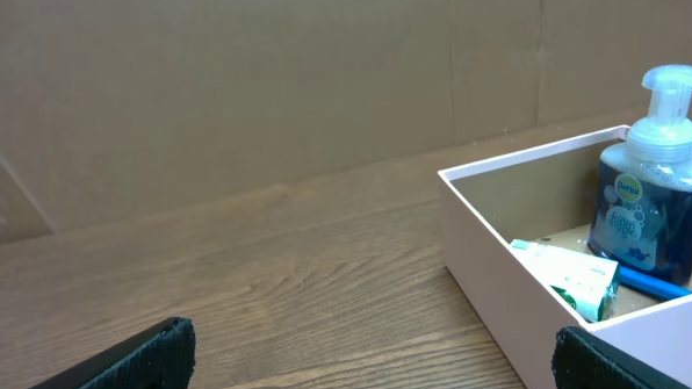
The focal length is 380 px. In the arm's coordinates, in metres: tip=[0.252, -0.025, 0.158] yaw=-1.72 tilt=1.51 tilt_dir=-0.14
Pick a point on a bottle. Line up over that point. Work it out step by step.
Bottle: at (658, 180)
Going straight down, the gripper lands: below the picture
Offset right in the picture ≈ 0.199 m
Offset up in the picture ≈ 0.179 m
Picture right, in the arm's axes = (cos(yaw), sin(yaw)) = (cos(-1.72), sin(-1.72)) = (-0.149, -0.989)
Picture up, in the arm's axes = (-sin(yaw), cos(yaw)) = (0.989, -0.149)
Move = offset right × picture right + offset up × picture up = 0.199 × (-0.149, -0.989) + 0.179 × (0.989, -0.149) = (0.147, -0.223) m
Target = tip + move = (0.252, -0.025) + (0.147, -0.223) = (0.399, -0.248) m
Length of the move = √(0.147² + (-0.223)²) = 0.267 m
Already lined up (within 0.02 m)? 0.267 ≥ 0.02, so no
